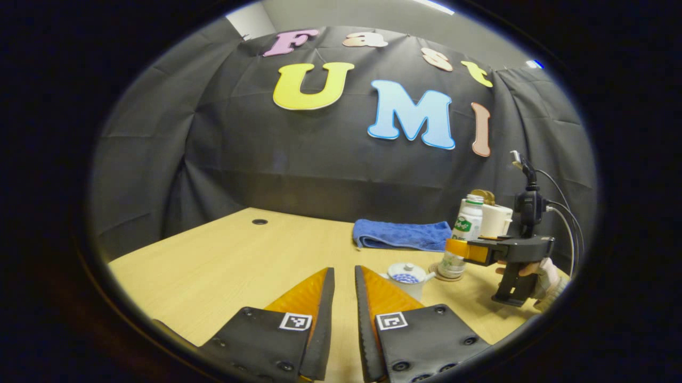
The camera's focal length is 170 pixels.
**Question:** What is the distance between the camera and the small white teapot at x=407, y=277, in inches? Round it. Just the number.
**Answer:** 9

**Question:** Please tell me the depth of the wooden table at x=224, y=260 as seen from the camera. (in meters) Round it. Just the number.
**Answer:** 0.28

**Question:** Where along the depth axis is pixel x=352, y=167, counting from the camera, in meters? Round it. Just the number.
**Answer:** 0.69

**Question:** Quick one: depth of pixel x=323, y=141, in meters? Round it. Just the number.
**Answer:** 0.67

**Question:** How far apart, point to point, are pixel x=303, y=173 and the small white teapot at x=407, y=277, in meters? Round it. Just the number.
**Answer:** 0.60

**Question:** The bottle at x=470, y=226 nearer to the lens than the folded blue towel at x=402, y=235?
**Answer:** Yes.

